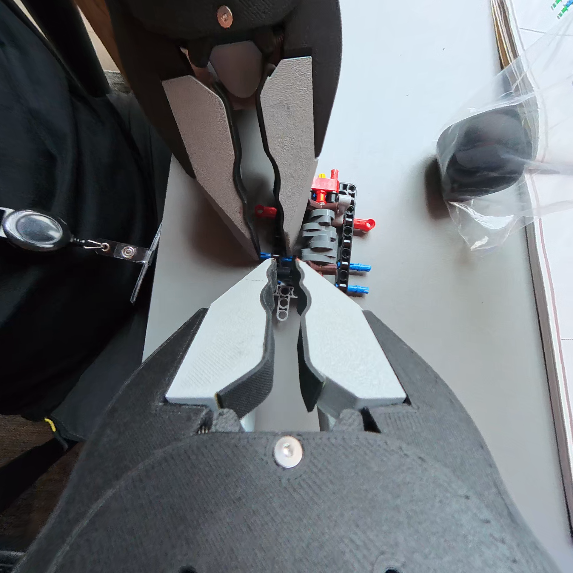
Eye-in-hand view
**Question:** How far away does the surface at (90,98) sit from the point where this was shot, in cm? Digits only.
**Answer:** 22.7

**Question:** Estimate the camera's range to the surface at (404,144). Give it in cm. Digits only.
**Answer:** 19.2

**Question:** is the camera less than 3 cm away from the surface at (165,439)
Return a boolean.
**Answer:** false

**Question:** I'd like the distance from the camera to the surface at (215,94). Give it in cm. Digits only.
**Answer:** 10.9

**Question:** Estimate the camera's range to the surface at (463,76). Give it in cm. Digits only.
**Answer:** 20.1

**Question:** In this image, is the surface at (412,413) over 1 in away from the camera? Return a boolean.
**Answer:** true

